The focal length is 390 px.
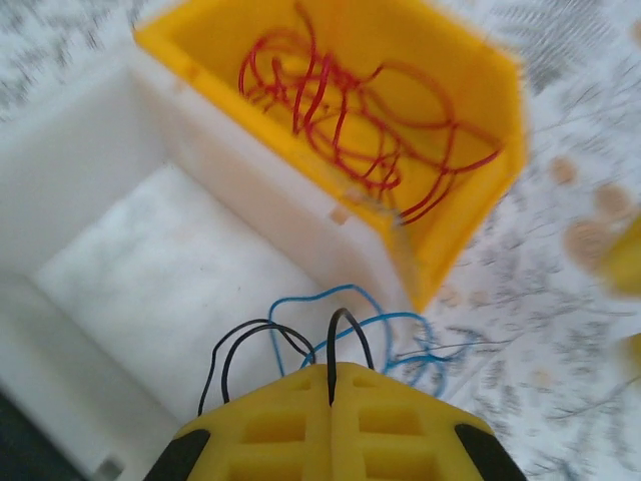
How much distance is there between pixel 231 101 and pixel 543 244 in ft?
0.677

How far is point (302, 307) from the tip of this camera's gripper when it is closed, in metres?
0.122

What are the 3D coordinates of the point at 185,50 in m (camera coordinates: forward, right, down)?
(0.185, -0.066, -0.091)

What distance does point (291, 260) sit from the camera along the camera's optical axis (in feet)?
0.725

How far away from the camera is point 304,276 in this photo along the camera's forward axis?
221mm

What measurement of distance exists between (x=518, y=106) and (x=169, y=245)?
0.669 feet

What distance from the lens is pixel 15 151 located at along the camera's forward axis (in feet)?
0.497

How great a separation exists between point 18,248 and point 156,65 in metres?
0.108

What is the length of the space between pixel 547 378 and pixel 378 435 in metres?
0.201

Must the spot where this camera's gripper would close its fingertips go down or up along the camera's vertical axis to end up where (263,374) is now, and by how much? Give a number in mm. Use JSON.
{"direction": "down", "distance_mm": 34}

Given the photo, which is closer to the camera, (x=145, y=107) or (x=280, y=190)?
(x=280, y=190)

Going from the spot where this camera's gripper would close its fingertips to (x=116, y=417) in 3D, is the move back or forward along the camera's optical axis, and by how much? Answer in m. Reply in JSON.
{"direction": "forward", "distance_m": 0.040}

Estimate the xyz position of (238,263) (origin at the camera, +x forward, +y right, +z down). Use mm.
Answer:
(219, -48, 12)

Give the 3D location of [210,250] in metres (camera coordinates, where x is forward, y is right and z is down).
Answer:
(0.220, -0.064, 0.005)

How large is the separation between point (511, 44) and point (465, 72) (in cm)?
13.4

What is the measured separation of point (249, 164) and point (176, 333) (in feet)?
0.333

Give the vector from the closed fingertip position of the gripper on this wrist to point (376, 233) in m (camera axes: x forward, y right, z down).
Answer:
(0.059, 0.019, -0.037)

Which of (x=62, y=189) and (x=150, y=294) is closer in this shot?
(x=62, y=189)

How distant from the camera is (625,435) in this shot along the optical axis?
212 millimetres

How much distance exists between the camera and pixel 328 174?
15.6 centimetres

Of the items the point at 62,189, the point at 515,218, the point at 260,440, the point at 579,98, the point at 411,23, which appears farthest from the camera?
the point at 579,98

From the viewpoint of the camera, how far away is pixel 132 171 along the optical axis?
214mm

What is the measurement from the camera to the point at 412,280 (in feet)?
0.572

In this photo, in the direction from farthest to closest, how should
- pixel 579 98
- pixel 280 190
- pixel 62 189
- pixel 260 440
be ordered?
pixel 579 98
pixel 62 189
pixel 280 190
pixel 260 440

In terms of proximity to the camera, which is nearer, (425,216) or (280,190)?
(280,190)

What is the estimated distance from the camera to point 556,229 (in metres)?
0.252

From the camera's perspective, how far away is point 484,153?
0.736 ft
